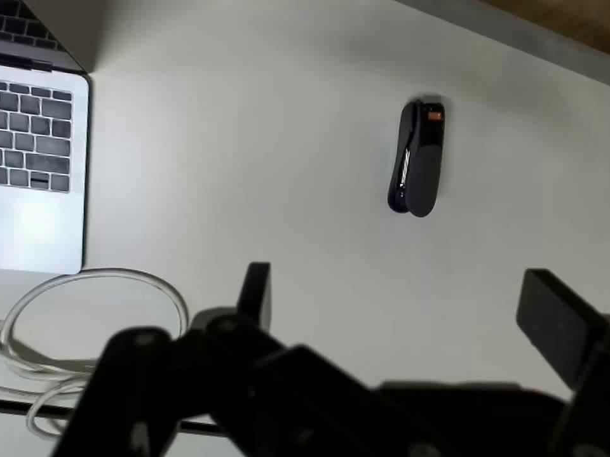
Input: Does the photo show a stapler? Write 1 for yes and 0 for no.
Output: 1
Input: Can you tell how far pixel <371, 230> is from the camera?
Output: approx. 58.0 cm
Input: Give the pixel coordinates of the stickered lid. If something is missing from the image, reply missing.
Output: missing
